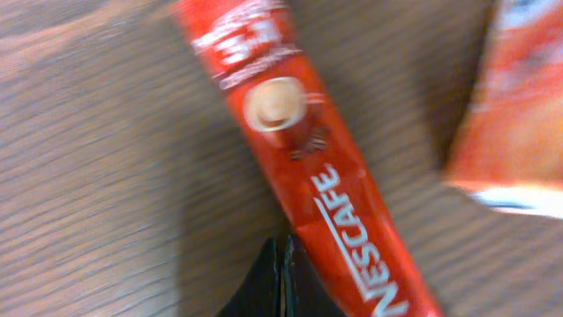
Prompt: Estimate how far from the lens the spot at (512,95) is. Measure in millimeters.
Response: I'd say 77 millimeters.

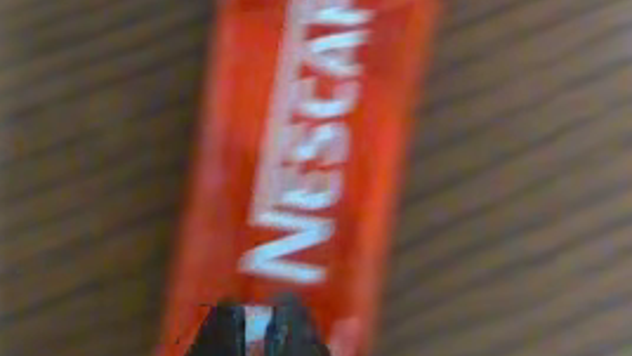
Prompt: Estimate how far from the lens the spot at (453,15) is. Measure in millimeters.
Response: I'd say 119 millimeters.

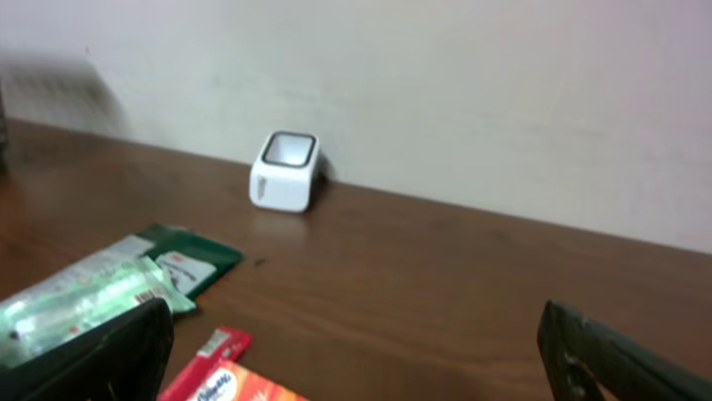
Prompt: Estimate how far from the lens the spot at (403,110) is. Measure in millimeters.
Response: I'd say 575 millimeters.

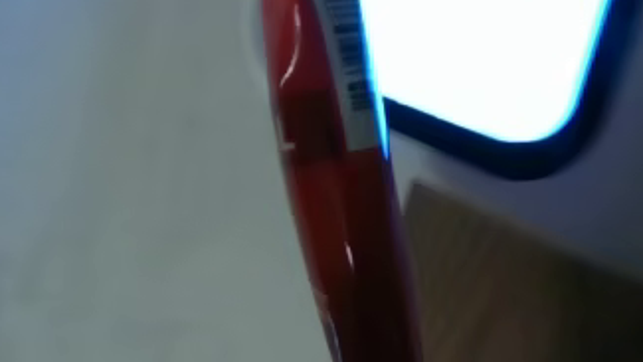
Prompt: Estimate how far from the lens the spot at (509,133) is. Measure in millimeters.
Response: I'd say 108 millimeters.

